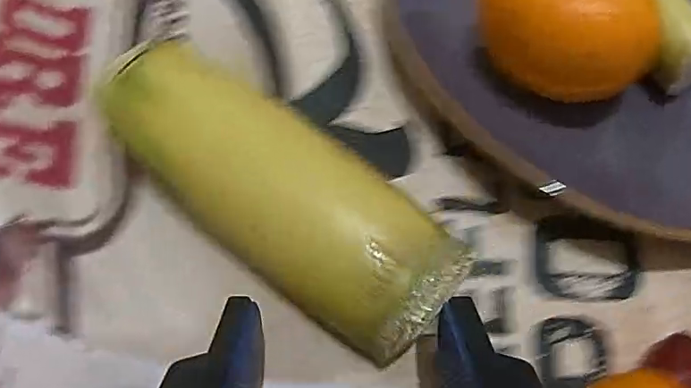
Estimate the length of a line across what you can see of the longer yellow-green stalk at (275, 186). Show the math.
True size ≈ 3.9 cm
Edge pixels: (226, 248), (320, 132)
Size in pixels = √((320 - 226)² + (248 - 132)²) = 149 px
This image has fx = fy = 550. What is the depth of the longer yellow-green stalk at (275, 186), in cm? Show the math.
Depth = focal length · true size / size in pixels = 550 · 3.9 / 149 = 14.4 cm
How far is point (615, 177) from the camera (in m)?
0.16
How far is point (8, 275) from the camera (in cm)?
12.9
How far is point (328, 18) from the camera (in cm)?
19.4
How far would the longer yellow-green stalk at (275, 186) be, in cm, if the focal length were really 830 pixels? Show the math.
Depth = focal length · true size / size in pixels = 830 · 3.9 / 149 = 21.7 cm
